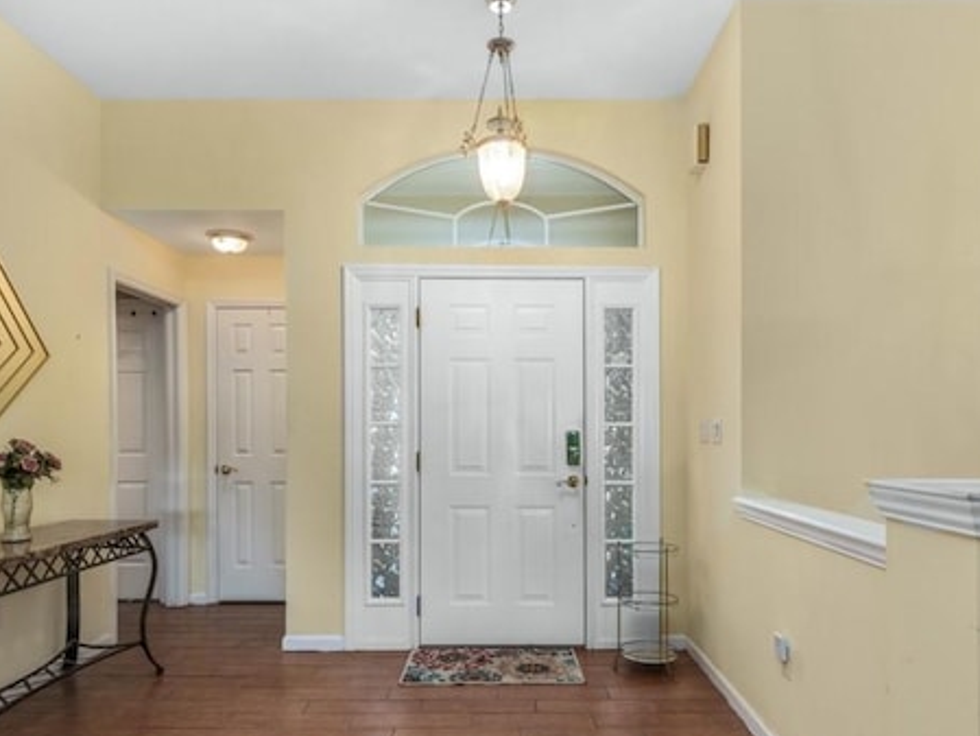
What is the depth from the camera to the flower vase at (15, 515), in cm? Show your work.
Opposite edges: (16, 488), (16, 543)
Actual size across the line of sight ≈ 21.5 cm
Size in the image = 543 - 488 = 55 px
Focal length ≈ 710 px
Distance = focal length * actual size / size in the image = 710 * 21.5 / 55 = 277.5 cm
